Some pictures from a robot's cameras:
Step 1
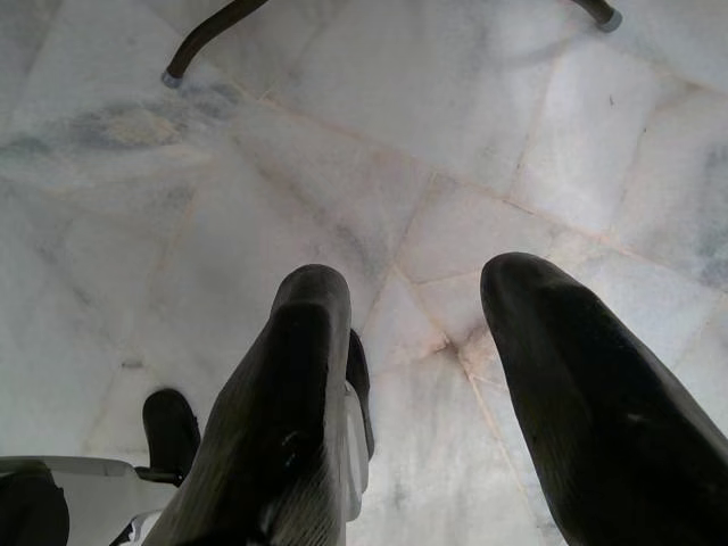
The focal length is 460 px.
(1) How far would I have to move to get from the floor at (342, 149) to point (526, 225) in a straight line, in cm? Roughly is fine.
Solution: 28
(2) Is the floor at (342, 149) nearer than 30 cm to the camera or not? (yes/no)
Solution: No
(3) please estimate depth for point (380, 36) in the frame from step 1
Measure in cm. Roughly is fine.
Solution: 67
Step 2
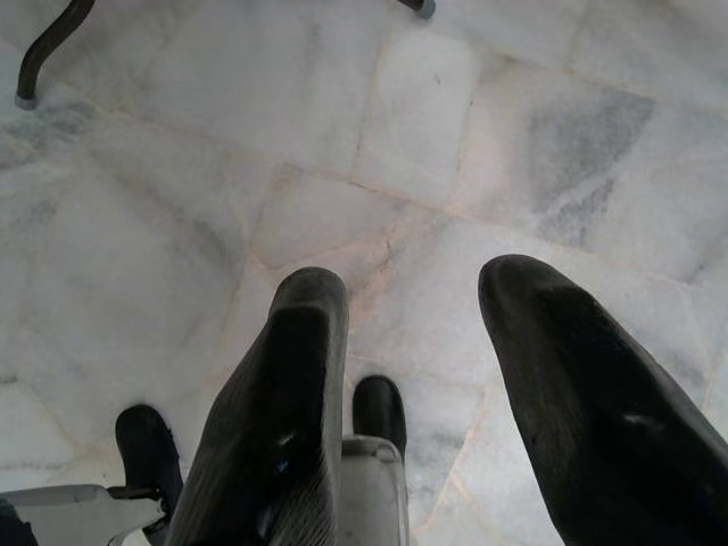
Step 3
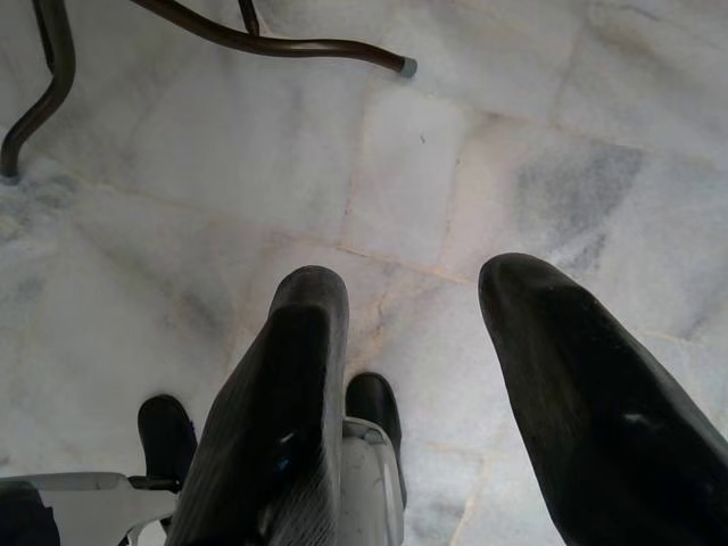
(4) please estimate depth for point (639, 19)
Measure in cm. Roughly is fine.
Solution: 68
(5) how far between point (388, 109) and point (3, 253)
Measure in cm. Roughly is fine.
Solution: 62
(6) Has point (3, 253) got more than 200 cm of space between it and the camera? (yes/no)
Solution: No
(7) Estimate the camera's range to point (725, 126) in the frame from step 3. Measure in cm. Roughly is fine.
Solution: 66
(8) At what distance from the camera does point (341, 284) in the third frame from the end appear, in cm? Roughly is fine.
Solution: 9
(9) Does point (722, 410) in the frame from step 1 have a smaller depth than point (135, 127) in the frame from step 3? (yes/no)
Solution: Yes
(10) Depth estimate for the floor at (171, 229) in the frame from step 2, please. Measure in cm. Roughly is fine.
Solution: 68
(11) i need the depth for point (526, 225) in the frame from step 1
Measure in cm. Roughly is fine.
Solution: 64
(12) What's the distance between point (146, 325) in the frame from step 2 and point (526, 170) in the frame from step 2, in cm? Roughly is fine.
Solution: 60
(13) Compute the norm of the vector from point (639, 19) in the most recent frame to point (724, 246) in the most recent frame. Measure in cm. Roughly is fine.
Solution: 36
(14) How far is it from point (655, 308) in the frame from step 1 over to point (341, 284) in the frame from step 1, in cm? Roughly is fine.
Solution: 67
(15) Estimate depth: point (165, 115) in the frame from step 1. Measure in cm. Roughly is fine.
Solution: 69
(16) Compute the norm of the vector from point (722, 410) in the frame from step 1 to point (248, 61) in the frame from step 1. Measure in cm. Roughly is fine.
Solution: 83
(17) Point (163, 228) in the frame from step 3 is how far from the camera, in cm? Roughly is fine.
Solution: 69
